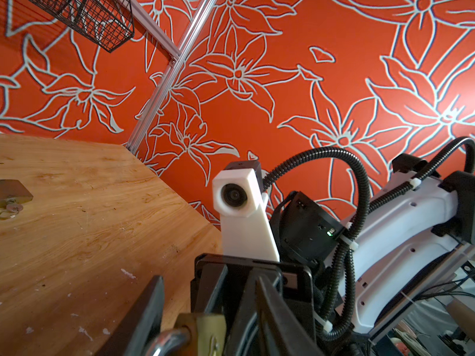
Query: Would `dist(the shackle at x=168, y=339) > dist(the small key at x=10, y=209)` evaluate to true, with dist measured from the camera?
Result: no
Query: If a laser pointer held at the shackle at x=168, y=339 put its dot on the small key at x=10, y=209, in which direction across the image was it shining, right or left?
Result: left
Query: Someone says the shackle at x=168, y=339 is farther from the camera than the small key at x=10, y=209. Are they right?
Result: no
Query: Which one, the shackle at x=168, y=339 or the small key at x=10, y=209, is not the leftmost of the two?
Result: the shackle
